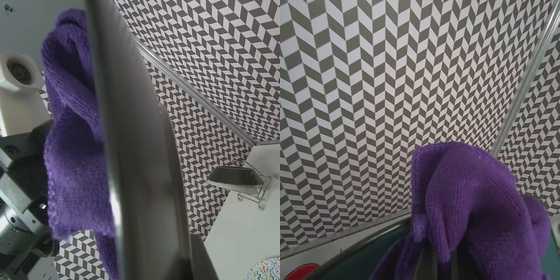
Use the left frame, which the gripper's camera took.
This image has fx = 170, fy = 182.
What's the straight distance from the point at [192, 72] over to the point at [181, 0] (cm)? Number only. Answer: 24.8
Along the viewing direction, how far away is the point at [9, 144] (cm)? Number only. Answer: 13.3
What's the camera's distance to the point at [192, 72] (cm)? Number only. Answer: 66.2
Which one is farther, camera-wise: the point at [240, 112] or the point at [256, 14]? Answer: point at [240, 112]
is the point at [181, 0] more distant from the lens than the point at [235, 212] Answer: No
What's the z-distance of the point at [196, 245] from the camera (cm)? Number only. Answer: 7.6
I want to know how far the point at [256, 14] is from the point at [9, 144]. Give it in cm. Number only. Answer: 49.6
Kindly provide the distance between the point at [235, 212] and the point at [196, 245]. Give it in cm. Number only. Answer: 65.5
